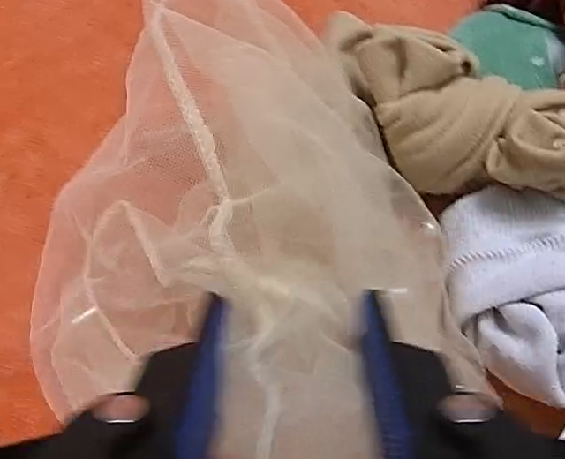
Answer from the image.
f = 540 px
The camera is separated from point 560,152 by 5.2 in.
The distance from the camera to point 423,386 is 3.5 in.
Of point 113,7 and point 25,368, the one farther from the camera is point 113,7.
